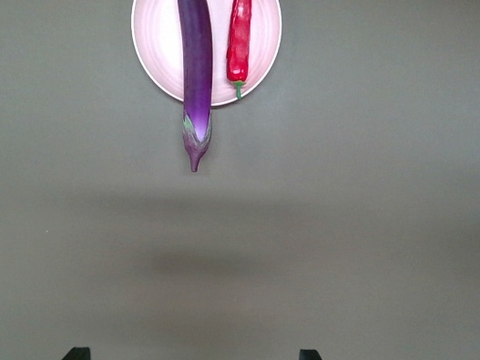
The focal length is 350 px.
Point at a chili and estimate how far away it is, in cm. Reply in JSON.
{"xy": [239, 36], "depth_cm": 45.6}
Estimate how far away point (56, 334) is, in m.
0.591
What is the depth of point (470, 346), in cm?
61.4
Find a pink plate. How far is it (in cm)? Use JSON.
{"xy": [156, 29], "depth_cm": 47.7}
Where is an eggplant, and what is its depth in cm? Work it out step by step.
Pixel: (194, 22)
Edge pixels: (184, 86), (211, 85)
Span in pixels = √((211 - 184)² + (86 - 85)²) = 27 px
Actual span ≈ 3.6 cm
Depth = focal length · actual span / span in pixels = 350 · 3.6 / 27 = 46.7 cm
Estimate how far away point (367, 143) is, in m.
0.525
